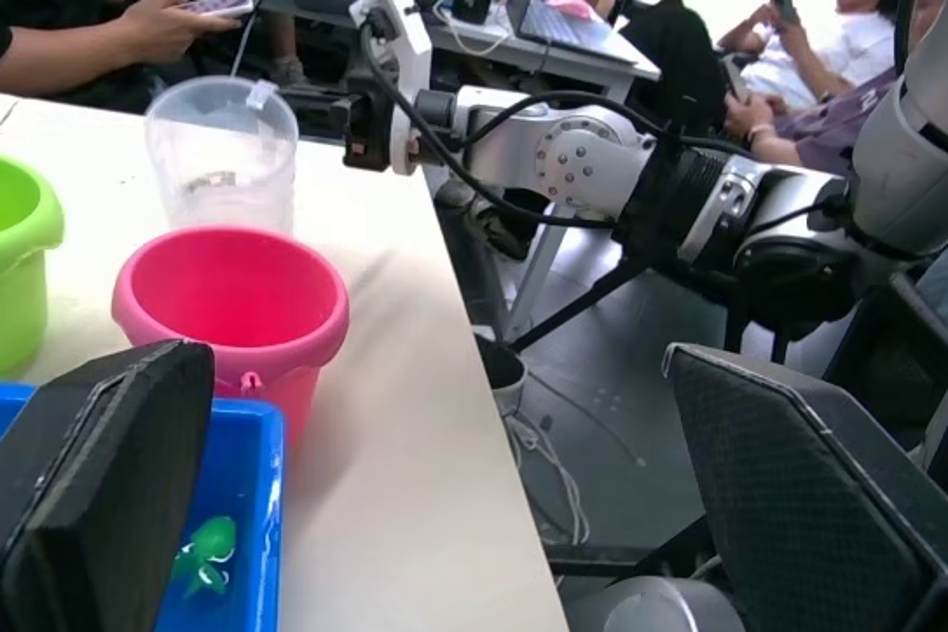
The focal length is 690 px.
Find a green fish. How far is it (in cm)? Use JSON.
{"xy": [210, 545], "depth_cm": 27.5}
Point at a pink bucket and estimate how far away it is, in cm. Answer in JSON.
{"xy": [254, 295], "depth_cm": 36.6}
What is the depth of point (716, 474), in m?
0.09
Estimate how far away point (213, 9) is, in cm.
92.4
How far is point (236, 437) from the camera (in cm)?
27.1
